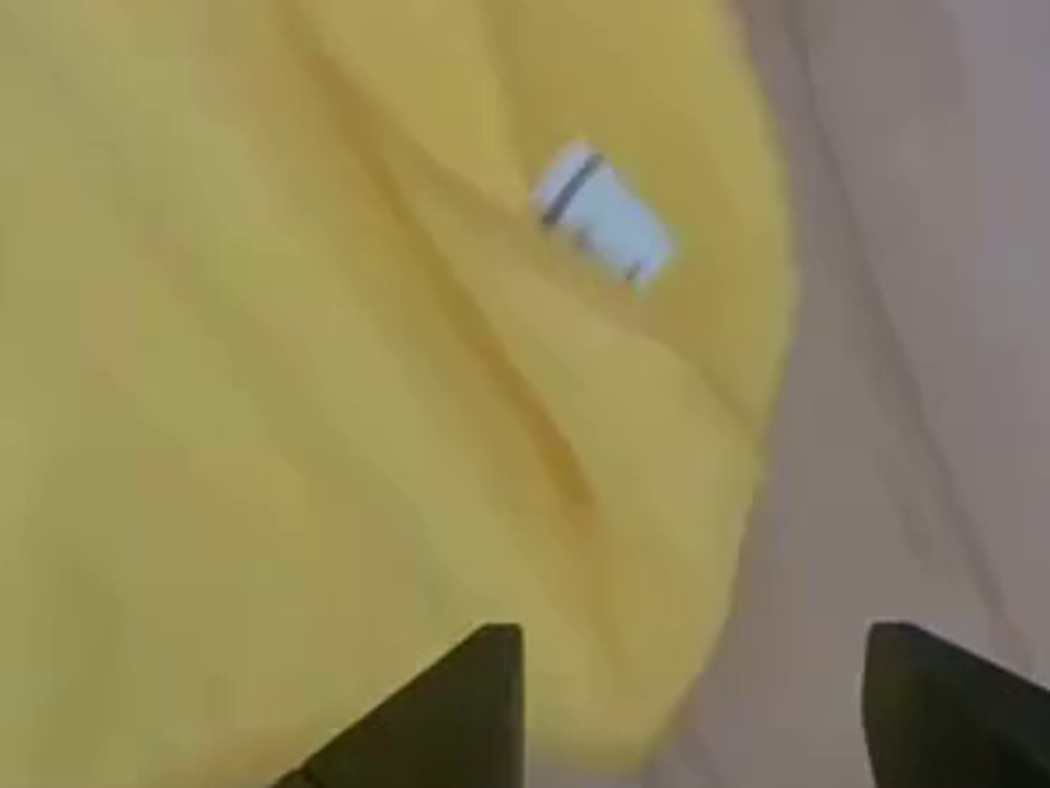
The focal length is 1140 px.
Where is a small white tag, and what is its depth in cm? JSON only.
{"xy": [589, 204], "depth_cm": 19.1}
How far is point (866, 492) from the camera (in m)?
0.200
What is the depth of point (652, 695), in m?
0.194
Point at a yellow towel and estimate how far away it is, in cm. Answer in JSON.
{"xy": [120, 397], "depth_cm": 18.1}
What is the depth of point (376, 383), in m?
0.187
